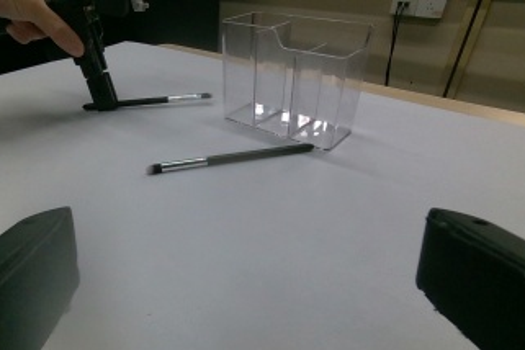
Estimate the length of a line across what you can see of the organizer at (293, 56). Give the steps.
True size: about 12.8 cm
Opposite edges: (225, 71), (358, 88)
Apparent size = sqrt((358 - 225)^2 + (88 - 71)^2) = 134 px
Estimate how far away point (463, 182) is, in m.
0.287
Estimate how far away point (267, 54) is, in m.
0.320
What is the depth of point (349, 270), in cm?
21.6
